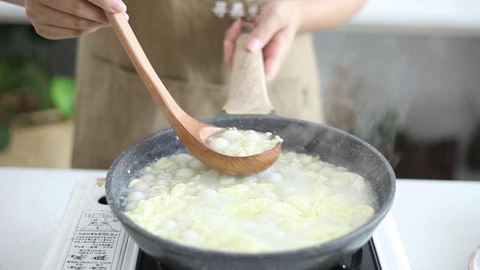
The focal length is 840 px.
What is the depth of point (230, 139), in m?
0.91
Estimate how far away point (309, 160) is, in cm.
94.7
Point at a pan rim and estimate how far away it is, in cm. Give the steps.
Pixel: (260, 254)
Edges: (112, 207), (391, 205)
Size in the image = sqrt((391 - 112)^2 + (207 - 205)^2) = 279 px
True size: about 24.1 cm
Distance from the camera = focal length * true size / size in the image = 840 * 24.1 / 279 = 72.6 cm
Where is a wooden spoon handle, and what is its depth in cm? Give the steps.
Pixel: (144, 67)
Edges: (108, 12), (177, 120)
Size in the image = sqrt((177 - 108)^2 + (120 - 12)^2) = 128 px
True size: about 13.6 cm
Distance from the camera = focal length * true size / size in the image = 840 * 13.6 / 128 = 89.2 cm
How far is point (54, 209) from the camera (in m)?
1.01
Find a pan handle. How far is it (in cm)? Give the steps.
Pixel: (247, 81)
Edges: (244, 22), (249, 114)
Size in the image = sqrt((249 - 244)^2 + (114 - 22)^2) = 92 px
True size: about 11.0 cm
Distance from the camera = focal length * true size / size in the image = 840 * 11.0 / 92 = 100.4 cm
